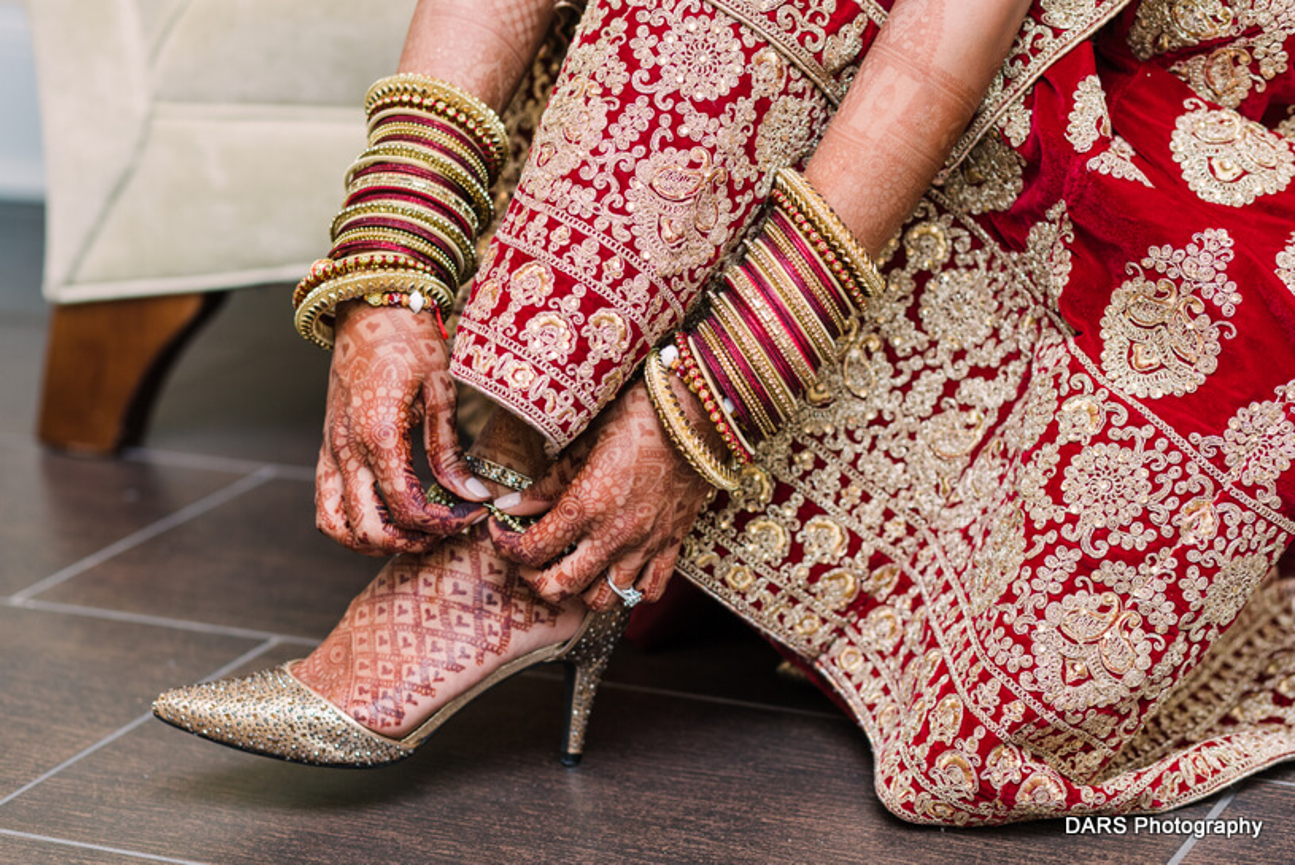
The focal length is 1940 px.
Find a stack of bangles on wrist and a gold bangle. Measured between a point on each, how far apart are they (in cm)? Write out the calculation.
Stack of bangles on wrist: at (766, 331), depth: about 84.1 cm
Gold bangle: at (358, 288), depth: about 86.7 cm
Difference in the image plane: about 18.2 cm
Depth difference = 86.7 - 84.1 = 2.6 cm
Total distance = sqrt(difference in the image plane^2 + depth difference^2) = sqrt(18.2^2 + 2.6^2) = 18.4 cm
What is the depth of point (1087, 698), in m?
0.851
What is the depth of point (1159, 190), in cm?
84.2
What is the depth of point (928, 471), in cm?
92.0
